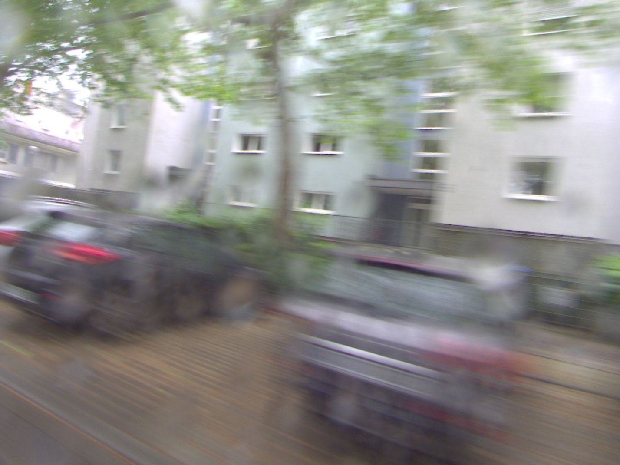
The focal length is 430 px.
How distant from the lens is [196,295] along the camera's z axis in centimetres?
607

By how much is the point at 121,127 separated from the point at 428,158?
18239 mm

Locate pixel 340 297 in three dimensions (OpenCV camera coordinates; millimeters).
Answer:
(213, 434, 2980)

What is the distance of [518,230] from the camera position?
47.5 feet

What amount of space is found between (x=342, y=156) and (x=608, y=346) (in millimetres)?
13122

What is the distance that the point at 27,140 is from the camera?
117 ft

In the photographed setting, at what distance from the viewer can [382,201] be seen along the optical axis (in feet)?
68.6

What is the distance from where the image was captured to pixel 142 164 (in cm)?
2504

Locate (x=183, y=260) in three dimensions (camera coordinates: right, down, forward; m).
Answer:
(-1.74, 0.37, 5.87)

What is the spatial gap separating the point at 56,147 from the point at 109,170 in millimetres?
14433

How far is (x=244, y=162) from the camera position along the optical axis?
2295 centimetres

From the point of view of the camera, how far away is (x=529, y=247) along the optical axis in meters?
12.9

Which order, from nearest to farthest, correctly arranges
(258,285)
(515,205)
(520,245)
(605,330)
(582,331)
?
(258,285) → (605,330) → (582,331) → (520,245) → (515,205)

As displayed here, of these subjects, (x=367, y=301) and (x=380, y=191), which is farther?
(x=380, y=191)

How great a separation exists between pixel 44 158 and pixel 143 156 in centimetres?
1857

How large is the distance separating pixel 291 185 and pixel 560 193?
388 inches

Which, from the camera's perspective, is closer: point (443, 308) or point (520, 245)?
point (443, 308)

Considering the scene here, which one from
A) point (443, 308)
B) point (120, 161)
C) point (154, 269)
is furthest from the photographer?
point (120, 161)

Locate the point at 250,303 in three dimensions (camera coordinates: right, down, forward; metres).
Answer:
(-1.01, 1.16, 7.31)

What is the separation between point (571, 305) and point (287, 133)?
8.64m

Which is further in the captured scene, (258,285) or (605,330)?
(605,330)

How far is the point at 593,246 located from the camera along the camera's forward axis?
12080 mm

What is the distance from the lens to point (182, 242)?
5969 mm
